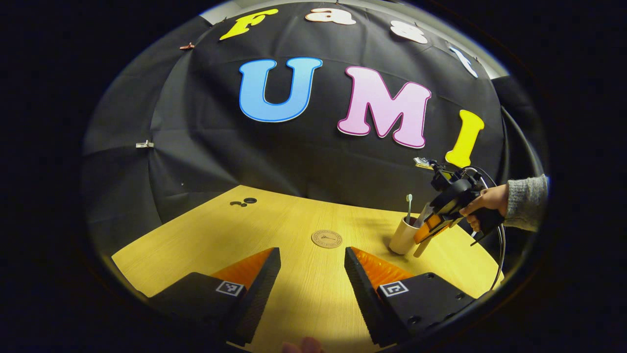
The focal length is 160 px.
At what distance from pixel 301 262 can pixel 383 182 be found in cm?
47.2

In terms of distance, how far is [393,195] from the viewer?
621 mm

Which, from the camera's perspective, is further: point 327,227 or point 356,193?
point 356,193

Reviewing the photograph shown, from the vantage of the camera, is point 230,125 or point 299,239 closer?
point 299,239

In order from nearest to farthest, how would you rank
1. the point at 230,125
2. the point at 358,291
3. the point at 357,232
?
the point at 358,291, the point at 357,232, the point at 230,125

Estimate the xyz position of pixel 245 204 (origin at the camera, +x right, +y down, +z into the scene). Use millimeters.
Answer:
(-246, 100, 531)

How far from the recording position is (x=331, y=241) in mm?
405

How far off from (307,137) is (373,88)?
0.324m

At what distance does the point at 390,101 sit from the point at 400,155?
0.240 meters

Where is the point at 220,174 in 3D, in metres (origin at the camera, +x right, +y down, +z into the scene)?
(-0.418, -0.033, 0.629)

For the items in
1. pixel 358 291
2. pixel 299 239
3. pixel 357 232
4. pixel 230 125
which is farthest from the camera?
pixel 230 125

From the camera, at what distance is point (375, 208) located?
0.666 metres

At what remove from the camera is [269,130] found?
0.546m

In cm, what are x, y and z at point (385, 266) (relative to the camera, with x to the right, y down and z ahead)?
(6.1, 8.1, 10.2)

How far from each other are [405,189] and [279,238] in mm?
550

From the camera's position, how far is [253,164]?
626 mm

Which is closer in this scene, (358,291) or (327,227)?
(358,291)

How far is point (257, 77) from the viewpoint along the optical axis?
44.2 centimetres

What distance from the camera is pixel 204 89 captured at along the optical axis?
0.450m

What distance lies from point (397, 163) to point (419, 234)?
1.139 feet

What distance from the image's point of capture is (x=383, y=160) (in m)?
0.554

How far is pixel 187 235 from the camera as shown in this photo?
29.4cm

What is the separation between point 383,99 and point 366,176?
0.347 meters
